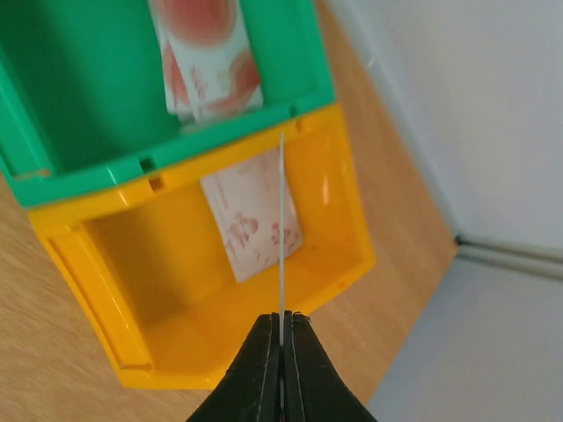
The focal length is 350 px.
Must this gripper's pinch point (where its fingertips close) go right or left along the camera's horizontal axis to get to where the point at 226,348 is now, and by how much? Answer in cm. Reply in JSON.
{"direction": "left", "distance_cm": 3.1}

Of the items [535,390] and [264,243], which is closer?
[264,243]

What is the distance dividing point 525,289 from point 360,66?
0.329 meters

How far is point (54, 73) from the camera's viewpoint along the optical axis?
0.194m

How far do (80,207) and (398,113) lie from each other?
1.082 ft

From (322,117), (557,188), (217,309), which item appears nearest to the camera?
(322,117)

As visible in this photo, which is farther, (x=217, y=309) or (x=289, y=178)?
(x=289, y=178)

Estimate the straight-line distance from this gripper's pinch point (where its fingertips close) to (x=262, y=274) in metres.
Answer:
0.175

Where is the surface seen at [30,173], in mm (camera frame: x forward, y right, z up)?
(163, -119, 17)

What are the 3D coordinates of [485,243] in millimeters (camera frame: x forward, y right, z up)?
(466, 280, -48)

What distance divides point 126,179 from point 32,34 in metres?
0.111

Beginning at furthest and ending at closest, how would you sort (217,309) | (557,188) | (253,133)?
(557,188) > (217,309) > (253,133)

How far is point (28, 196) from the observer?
16.8cm

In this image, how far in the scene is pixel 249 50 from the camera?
0.237m

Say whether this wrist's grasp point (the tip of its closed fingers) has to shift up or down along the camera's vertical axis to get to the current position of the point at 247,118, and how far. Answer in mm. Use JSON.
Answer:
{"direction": "up", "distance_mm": 82}

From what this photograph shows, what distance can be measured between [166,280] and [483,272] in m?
0.410

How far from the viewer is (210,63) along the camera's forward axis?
0.223 m

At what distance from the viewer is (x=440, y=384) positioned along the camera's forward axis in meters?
0.382

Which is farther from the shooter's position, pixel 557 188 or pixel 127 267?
pixel 557 188

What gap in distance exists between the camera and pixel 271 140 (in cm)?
19.1

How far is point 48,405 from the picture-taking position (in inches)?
8.38

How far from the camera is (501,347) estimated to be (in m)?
0.378

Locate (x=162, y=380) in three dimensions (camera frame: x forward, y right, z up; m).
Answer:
(0.196, -0.067, -0.098)

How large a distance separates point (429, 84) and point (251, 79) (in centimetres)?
19.5

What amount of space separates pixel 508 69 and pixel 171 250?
29.9 cm

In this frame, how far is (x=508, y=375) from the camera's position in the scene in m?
0.356

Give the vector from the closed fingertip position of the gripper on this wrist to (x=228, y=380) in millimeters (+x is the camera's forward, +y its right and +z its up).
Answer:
(-35, -10, 4)
